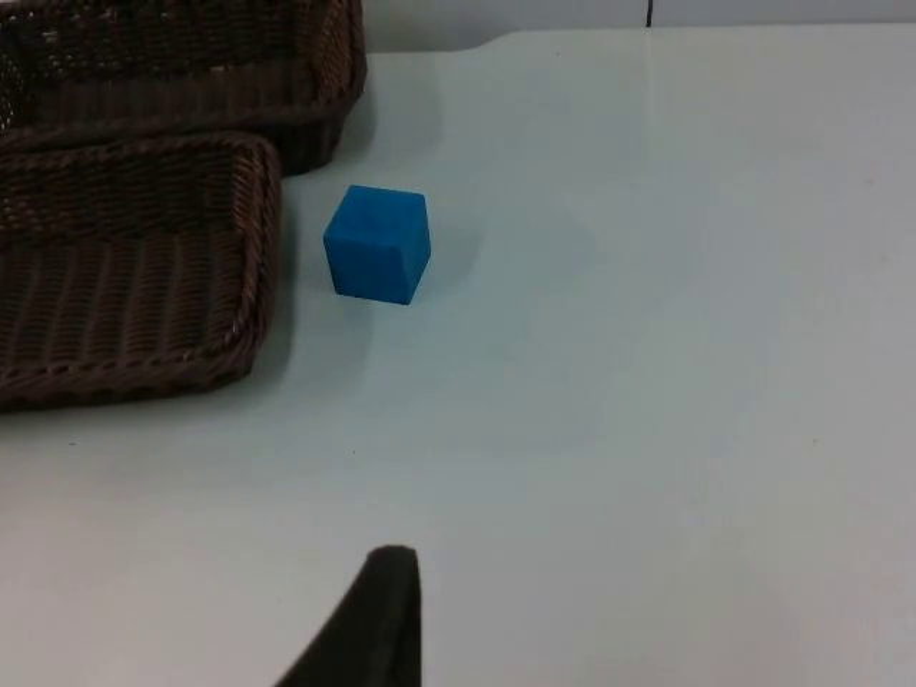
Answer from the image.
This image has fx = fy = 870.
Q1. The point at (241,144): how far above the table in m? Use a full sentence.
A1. Measured up from the table, the point at (241,144) is at 0.068 m.

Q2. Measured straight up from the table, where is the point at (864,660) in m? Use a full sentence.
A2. Relative to the table, the height of the point at (864,660) is 0.000 m.

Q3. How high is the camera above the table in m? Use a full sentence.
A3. The camera is 0.386 m above the table.

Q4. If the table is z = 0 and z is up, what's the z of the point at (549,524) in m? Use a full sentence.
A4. Measured up from the table, the point at (549,524) is at 0.000 m.

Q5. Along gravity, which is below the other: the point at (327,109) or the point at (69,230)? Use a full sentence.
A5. The one that's lower is the point at (69,230).

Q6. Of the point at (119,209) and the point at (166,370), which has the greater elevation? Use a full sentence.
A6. The one that's higher is the point at (166,370).

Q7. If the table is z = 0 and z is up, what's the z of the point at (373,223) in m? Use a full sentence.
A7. Measured up from the table, the point at (373,223) is at 0.049 m.

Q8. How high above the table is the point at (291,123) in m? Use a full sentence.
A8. Measured up from the table, the point at (291,123) is at 0.062 m.

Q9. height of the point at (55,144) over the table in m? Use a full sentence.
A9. The point at (55,144) is 0.067 m above the table.

